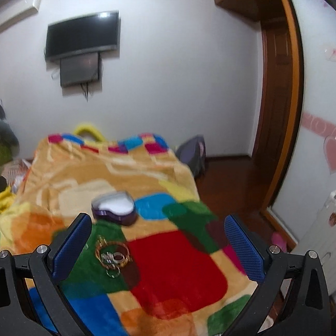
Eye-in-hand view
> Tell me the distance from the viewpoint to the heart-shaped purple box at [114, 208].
Roughly 0.332 metres.
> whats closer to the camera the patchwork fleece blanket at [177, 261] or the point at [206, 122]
The patchwork fleece blanket at [177, 261].
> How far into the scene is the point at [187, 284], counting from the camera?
Roughly 0.201 metres.
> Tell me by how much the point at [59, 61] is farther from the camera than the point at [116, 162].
Roughly 0.275 metres.
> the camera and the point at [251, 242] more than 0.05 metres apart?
Yes.
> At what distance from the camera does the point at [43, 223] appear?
Roughly 0.263 metres.
